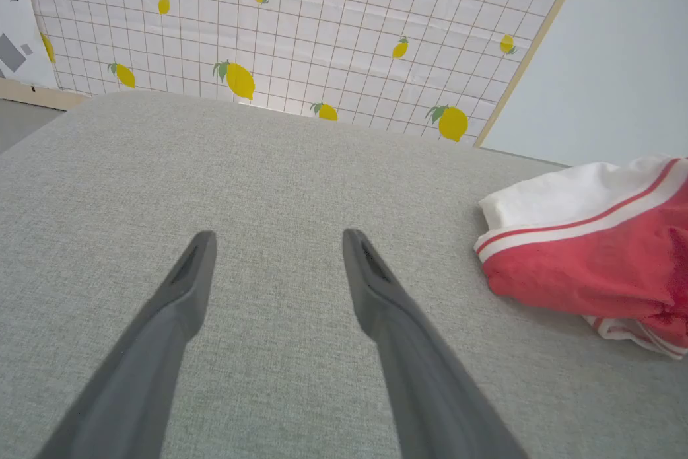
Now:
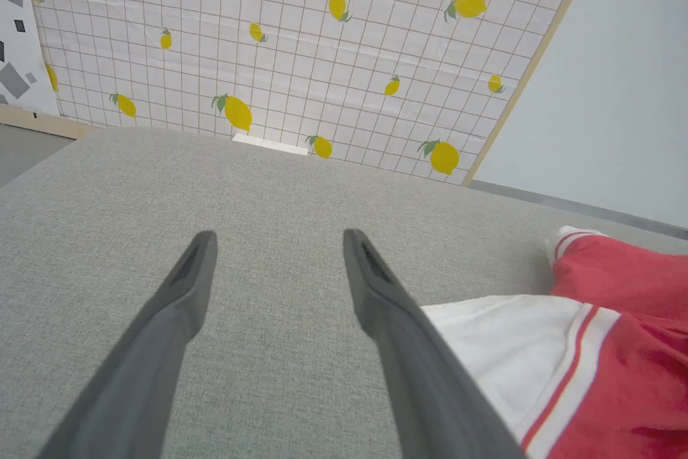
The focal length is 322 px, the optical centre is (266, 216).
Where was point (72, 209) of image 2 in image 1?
[77, 170]
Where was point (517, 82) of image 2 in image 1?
[530, 42]
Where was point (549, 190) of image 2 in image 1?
[558, 157]
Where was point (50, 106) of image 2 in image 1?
[48, 79]
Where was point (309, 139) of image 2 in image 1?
[314, 107]
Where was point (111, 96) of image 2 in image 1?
[110, 66]
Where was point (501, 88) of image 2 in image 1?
[513, 49]
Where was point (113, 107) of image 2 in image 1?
[112, 78]
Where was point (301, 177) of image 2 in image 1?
[309, 138]
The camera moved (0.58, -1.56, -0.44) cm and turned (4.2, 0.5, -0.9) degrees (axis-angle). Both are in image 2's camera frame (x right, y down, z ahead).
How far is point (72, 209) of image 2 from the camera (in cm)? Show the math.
Same point in image 1: (77, 170)
Lens distortion: small
With the camera's turn undone = (77, 170) rotated by (-4.2, -0.5, 0.9) degrees = (75, 191)
Shift in y = 191 - 209 = -18 px
Pixels from centre = 191 - 216 = -25 px
Depth = (focal length * move down - pixels from centre * move ahead) / shift = (322 * (-1.56) - (-25) * (-0.44)) / (-18) = (-502.32 - 11) / (-18) = -513.32 / (-18) = 28.5 cm
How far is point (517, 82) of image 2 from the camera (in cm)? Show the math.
Same point in image 1: (530, 42)
Lens distortion: too large to triangulate
Depth by eye: about 74.5 cm
